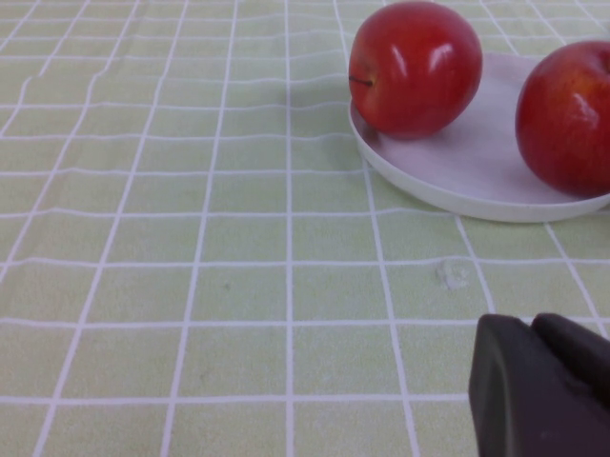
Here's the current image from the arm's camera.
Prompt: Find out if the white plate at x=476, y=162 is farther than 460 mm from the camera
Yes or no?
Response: No.

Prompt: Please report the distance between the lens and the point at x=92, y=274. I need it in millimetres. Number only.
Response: 289

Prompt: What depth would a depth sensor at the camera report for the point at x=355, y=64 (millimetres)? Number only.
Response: 360

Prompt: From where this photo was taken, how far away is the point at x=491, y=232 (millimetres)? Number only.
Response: 315

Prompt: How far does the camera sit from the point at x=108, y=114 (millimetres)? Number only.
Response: 401

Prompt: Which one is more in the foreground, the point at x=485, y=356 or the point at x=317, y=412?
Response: point at x=485, y=356

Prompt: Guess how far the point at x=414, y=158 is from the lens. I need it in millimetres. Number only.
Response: 364

